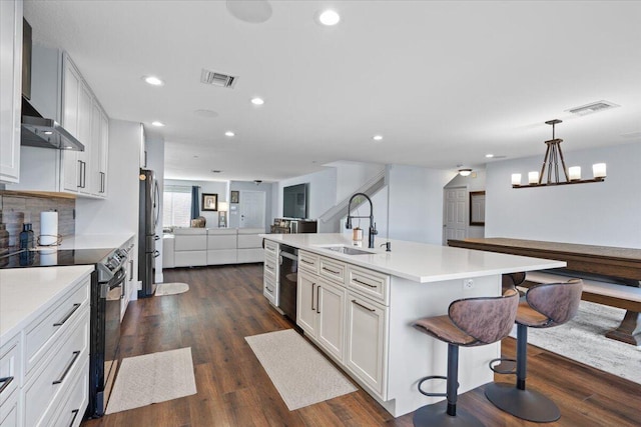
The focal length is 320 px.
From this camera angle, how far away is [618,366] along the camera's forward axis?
103 inches

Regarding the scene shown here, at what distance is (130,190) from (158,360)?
7.62 ft

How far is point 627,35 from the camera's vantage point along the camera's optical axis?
1907 mm

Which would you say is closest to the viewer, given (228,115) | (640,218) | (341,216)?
(228,115)

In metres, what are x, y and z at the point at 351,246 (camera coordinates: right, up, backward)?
(0.31, -0.33, -3.18)

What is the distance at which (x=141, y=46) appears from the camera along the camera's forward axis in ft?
7.01

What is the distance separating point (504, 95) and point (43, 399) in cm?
373

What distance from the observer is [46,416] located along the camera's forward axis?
1223 mm

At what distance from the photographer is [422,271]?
1.77 m

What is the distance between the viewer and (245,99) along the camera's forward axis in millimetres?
3141

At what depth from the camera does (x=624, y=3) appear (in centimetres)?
163

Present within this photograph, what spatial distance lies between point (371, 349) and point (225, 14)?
7.13ft

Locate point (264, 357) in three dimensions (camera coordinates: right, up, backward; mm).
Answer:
(-468, -1215, -2668)

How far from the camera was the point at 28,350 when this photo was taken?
108cm

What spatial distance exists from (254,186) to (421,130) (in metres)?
9.44

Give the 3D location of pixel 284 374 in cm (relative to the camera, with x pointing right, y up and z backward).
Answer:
(-27, -122, -240)

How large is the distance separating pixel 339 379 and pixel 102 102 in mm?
3488

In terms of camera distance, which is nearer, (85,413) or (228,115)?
(85,413)

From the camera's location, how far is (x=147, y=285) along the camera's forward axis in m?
4.33

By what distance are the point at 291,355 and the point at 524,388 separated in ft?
5.67

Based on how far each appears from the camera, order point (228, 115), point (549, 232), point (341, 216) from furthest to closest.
point (341, 216) → point (549, 232) → point (228, 115)

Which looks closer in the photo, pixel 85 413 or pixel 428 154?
pixel 85 413

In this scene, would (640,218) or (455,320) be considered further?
(640,218)
